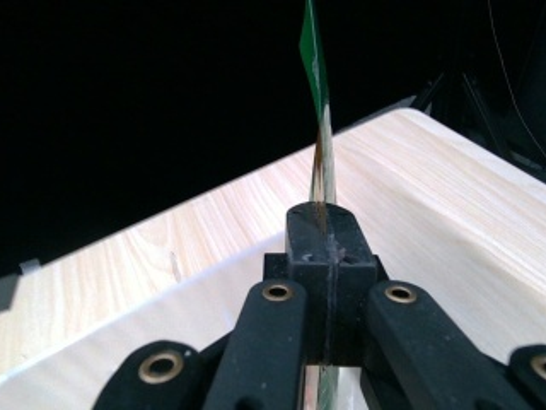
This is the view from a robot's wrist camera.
Depth of the surface at <203, 301> minus depth of the surface at <340, 251> (mm)? Number only.
160
The surface at <529, 87> — depth (mm)? Number only.
1023
How far is it from the surface at <511, 43> over to the surface at <340, 251> (mm)? Number only.
1212
From where the camera sits, does the surface at <81, 204> lie nearer than the surface at <178, 340>? (Y/N)
N
how far is it the surface at <529, 87> to the surface at <540, 139>
Give it in mm. Number only.
159
How much is the distance from the surface at <203, 301> to the surface at <178, 340> (mm)? Number only.
37
Give me the range from the camera to the surface at <540, 139>. Give it in mm. Number only.
1074
How far away from the viewer does the surface at <511, 43> sit (mm)? Number only.
1004
